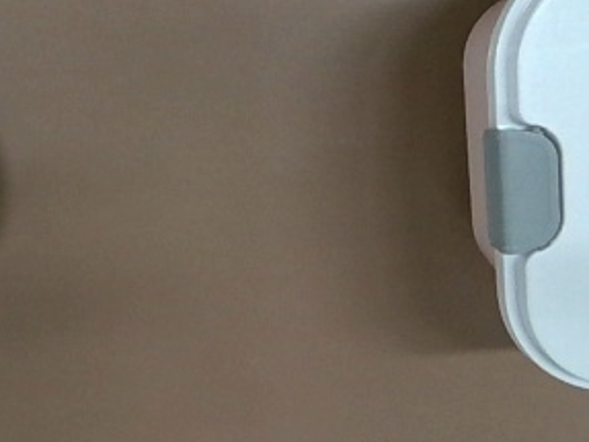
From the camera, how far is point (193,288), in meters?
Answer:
0.581 meters
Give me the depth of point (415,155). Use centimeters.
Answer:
57.4 centimeters
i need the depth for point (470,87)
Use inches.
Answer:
19.5 inches
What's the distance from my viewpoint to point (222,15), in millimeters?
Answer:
536 millimeters
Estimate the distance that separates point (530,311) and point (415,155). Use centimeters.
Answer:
16.4 centimeters
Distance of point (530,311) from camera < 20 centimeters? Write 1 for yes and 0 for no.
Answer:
0
